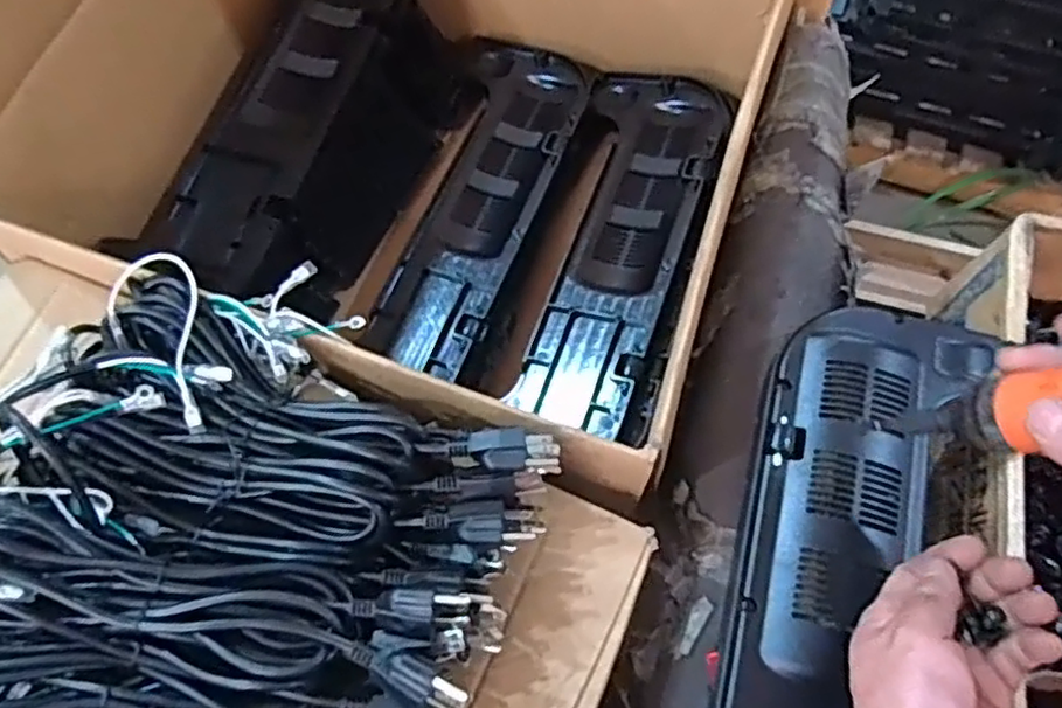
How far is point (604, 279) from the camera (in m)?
0.808
